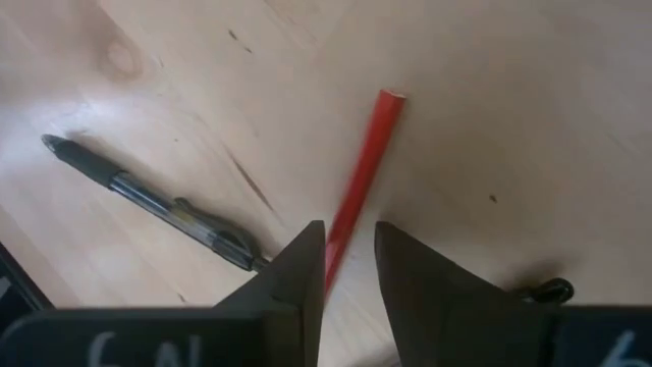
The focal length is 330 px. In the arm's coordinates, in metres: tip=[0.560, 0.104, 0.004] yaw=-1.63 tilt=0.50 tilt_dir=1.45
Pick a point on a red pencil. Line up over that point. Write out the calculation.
Red pencil: at (362, 184)
Where the gripper would land: (360, 233)
Error right in the image ≈ 0.001 m
Error up in the image ≈ 0.019 m
Image right, in the arm's axes = (cos(yaw), sin(yaw)) = (cos(-1.63), sin(-1.63)) = (-0.059, -0.998)
Image up, in the arm's axes = (-sin(yaw), cos(yaw)) = (0.998, -0.059)
Move = error right × image right + error up × image up = 0.001 × (-0.059, -0.998) + 0.019 × (0.998, -0.059) = (0.019, -0.002) m
New position = tip + move = (0.560, 0.104) + (0.019, -0.002) = (0.579, 0.102) m
Distance to move = √(0.019² + (-0.002)²) = 0.019 m
Already lined up (within 0.02 m)? 0.019 < 0.02, so yes
